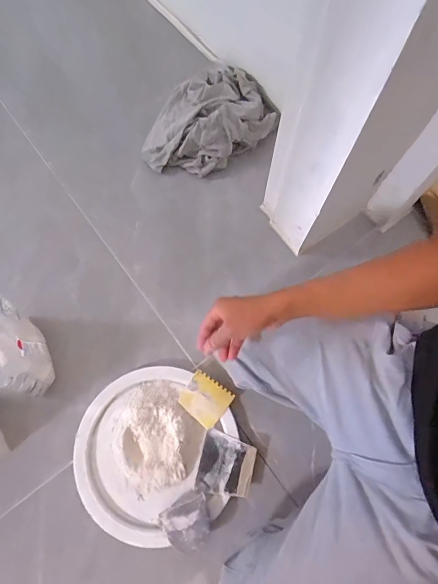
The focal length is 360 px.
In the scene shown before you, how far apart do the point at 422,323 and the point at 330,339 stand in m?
0.144

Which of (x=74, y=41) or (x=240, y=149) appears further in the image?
(x=74, y=41)

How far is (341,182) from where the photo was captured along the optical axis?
2.154ft

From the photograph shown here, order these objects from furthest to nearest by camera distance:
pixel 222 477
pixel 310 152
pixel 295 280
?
pixel 295 280
pixel 222 477
pixel 310 152

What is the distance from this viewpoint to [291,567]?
0.461 meters

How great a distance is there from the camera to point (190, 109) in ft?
2.851

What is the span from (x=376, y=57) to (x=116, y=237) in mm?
596

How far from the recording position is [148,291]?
0.798m

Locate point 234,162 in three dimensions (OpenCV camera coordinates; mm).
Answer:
(35, -305, 859)

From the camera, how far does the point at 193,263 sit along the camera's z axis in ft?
2.800

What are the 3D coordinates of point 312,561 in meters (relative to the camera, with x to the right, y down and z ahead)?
(0.116, 0.335, 0.453)

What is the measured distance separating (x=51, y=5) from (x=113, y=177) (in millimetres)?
790

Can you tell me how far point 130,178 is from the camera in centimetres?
85.7

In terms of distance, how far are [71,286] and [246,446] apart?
0.516m

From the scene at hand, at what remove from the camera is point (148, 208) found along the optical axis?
33.69 inches

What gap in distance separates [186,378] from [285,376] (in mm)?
231

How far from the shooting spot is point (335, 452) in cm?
48.9

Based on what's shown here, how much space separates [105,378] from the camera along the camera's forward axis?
2.555ft

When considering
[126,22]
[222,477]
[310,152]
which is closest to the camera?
[310,152]

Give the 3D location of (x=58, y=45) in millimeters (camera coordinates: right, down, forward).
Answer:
(-562, -861, 1270)

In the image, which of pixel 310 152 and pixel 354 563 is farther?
pixel 310 152

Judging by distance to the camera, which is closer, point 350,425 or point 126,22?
point 350,425

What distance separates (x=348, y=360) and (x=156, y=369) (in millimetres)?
388
